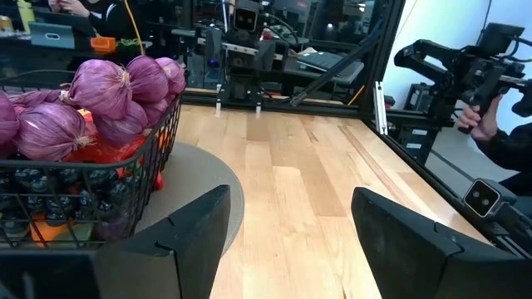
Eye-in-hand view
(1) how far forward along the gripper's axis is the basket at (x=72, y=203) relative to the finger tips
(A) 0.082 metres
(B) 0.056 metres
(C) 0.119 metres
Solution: C
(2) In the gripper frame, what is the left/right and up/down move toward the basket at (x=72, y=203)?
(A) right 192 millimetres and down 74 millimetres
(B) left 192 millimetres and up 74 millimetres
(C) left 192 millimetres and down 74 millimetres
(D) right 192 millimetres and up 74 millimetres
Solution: C
